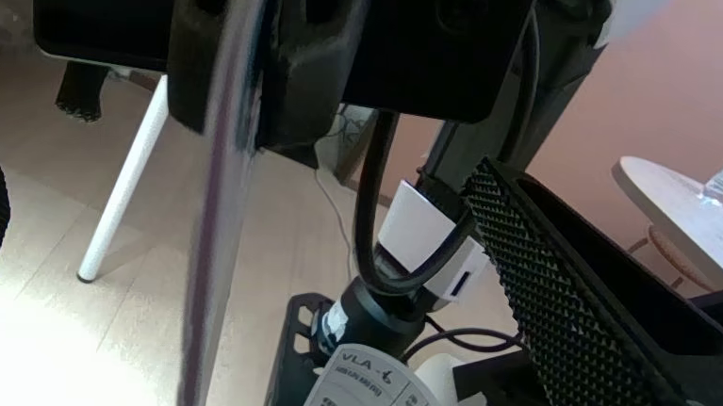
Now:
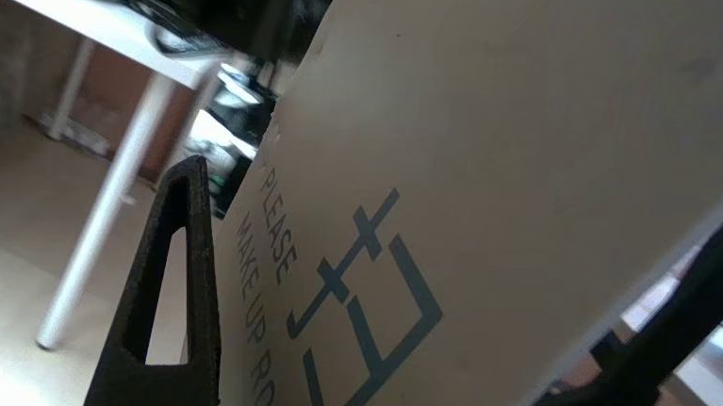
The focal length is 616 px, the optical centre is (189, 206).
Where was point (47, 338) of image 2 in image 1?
[86, 270]
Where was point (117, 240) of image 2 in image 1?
[148, 168]
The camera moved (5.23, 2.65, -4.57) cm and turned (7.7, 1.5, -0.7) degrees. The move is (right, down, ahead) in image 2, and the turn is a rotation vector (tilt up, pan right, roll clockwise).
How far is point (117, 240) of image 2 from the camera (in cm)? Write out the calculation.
In image 1: (148, 168)
Lens distortion: small
With the camera's turn undone = (148, 168) rotated by (-7.7, -1.5, 0.7) degrees = (132, 250)
Disparity in x = 132 - 117 = 15 px
Pixels from centre = 132 - 189 = -57 px
Depth = (focal length * move right - pixels from centre * move ahead) / disparity = (616 * 5.23 - (-57) * (-4.57)) / 15 = (3221.68 - 260.49) / 15 = 2961.19 / 15 = 197.4 cm
